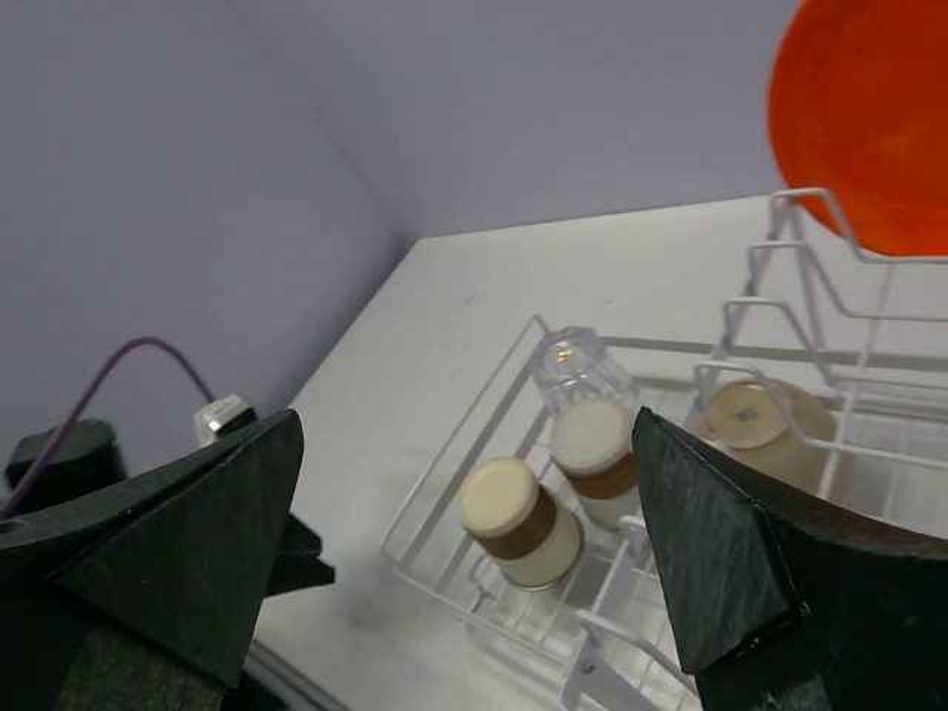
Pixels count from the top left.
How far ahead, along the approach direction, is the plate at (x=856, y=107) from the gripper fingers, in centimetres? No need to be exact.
I'd say 23 cm.
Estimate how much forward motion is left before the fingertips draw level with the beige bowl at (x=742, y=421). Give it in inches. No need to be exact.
About 5 in along the axis.
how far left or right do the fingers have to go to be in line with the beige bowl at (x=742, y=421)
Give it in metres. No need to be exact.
Something like 0.18 m right.
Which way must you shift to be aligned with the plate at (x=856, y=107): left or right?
Pretty sure it's right.
